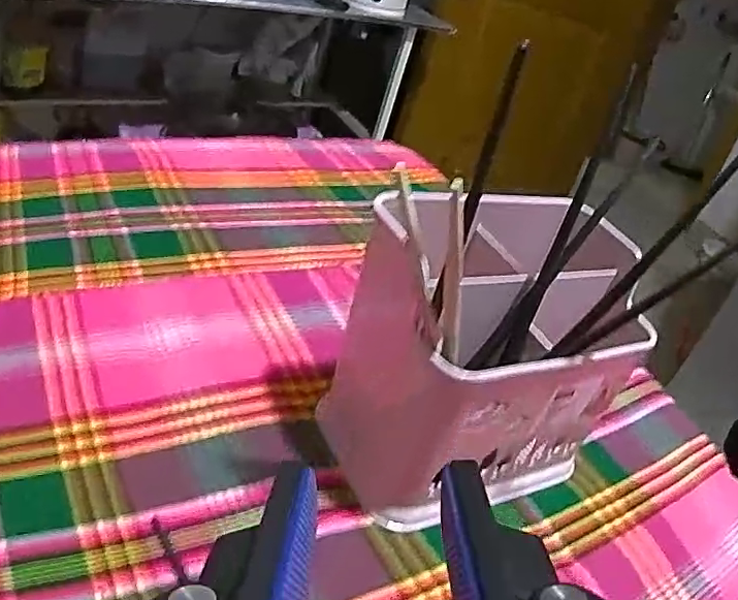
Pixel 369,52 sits 1.609 metres from the camera.
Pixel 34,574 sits 0.237 metres from the camera.
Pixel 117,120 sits 1.466 metres from the camera.
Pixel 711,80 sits 3.486 metres from the camera.
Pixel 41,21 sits 1.238 metres from the camera.
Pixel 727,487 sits 0.398 metres from the camera.
